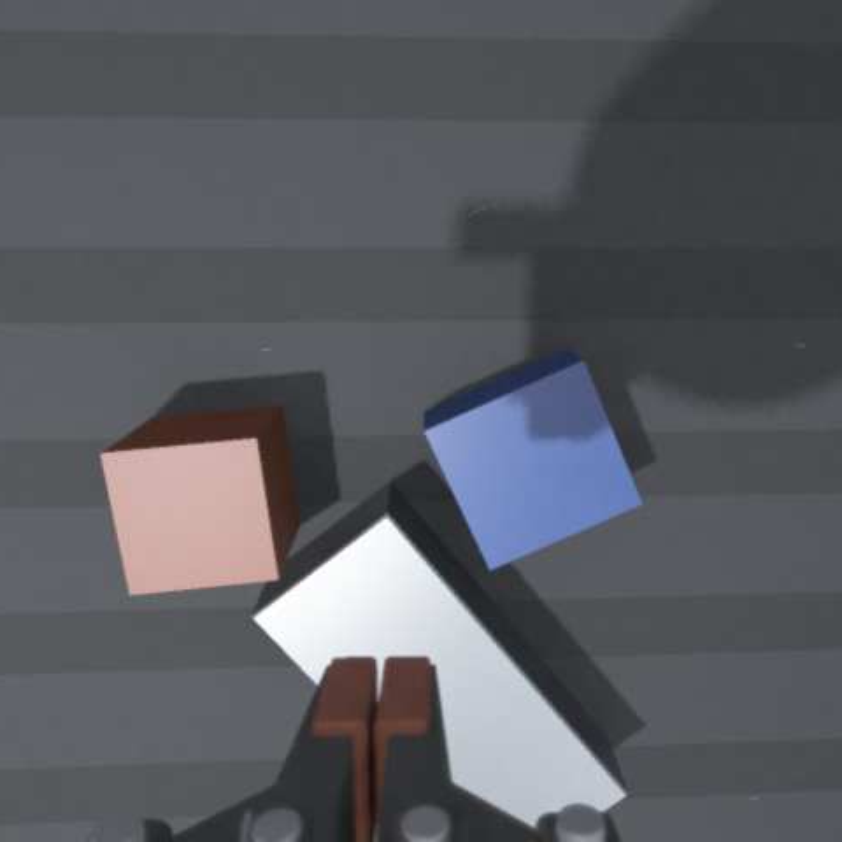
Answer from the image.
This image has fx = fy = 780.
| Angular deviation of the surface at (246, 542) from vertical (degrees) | 90 |
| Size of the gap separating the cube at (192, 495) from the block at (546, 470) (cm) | 4.0 |
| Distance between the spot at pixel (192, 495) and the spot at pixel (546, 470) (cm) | 9.1 |
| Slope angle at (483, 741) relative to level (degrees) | 0 |
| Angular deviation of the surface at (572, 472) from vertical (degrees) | 90 |
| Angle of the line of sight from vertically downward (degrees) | 14 |
